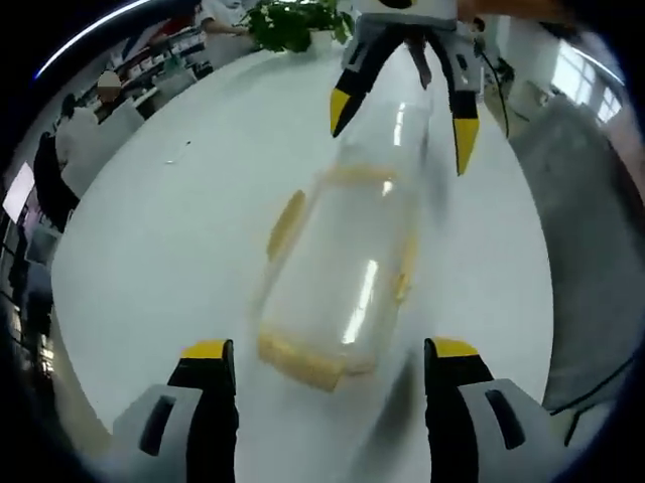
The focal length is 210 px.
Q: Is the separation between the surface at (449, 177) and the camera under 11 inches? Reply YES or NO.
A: YES
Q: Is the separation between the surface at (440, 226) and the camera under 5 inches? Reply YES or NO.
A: NO
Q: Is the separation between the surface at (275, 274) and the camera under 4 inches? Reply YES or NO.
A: NO
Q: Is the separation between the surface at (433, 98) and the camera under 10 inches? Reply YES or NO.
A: NO
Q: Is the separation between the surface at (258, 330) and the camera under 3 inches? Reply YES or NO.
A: NO
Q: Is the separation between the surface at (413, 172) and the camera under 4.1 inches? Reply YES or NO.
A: NO
